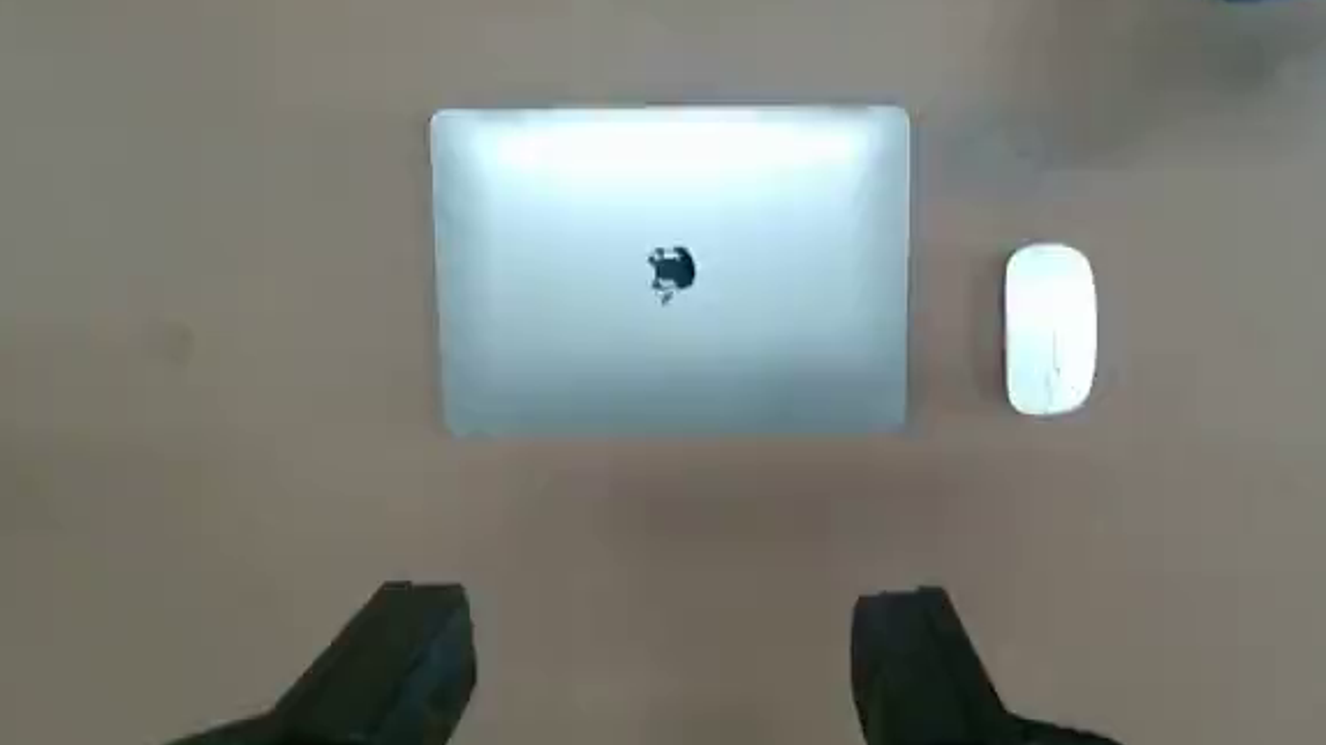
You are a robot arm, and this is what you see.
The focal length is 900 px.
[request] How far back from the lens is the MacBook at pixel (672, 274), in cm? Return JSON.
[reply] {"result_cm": 57.9}
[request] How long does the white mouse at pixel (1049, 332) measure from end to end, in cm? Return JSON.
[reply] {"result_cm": 11.3}
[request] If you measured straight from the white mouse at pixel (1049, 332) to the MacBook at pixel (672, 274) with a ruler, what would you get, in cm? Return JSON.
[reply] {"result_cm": 24.7}
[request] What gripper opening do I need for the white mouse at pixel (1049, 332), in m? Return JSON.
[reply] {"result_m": 0.060}
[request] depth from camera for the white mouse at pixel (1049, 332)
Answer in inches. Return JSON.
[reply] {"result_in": 22.8}
